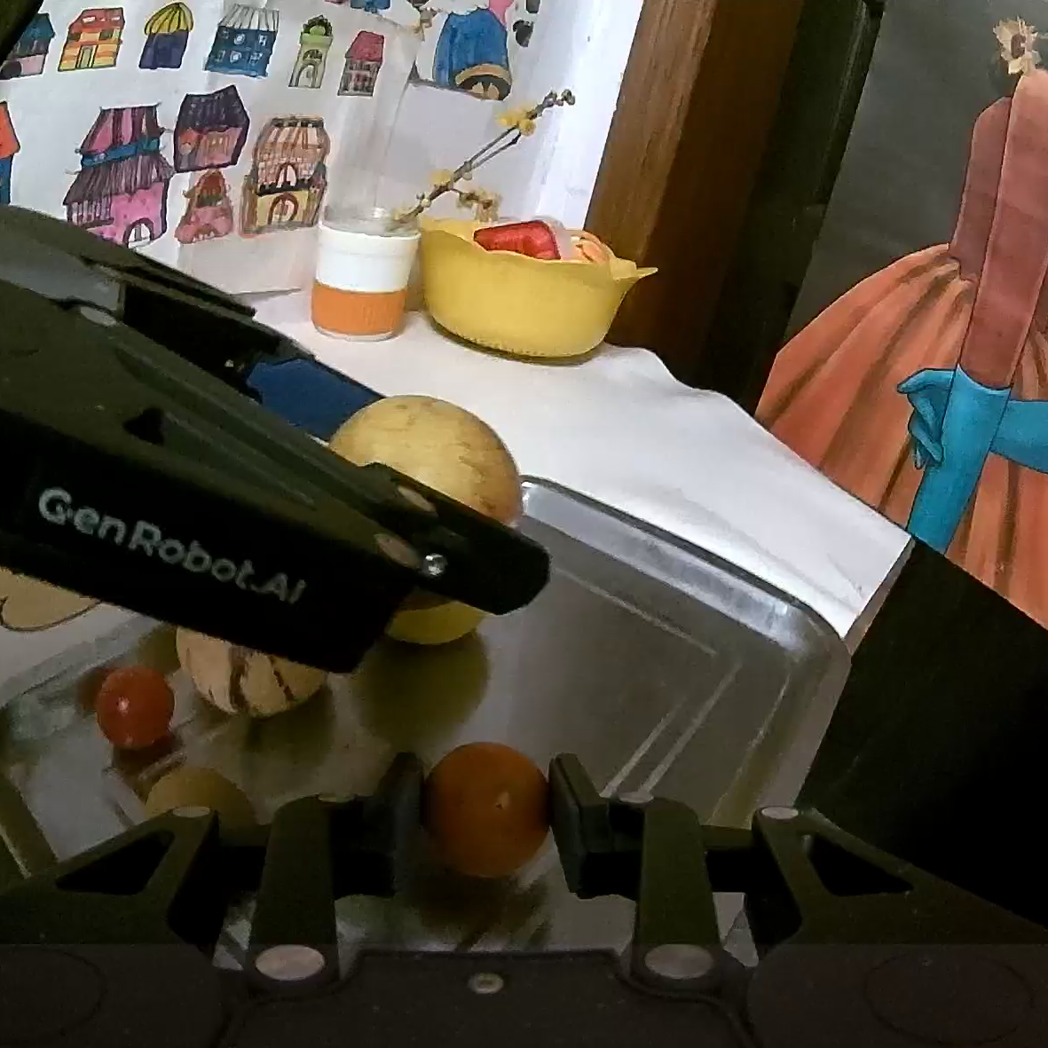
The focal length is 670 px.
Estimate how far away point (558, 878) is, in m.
0.17
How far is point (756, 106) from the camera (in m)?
0.54
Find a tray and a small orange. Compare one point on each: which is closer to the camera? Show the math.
Tray: at (688, 682), depth ≈ 24.9 cm
Small orange: at (485, 799), depth ≈ 13.3 cm
Comparison: 13.3 < 24.9
Closer to the camera: small orange
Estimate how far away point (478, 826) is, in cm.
13.1
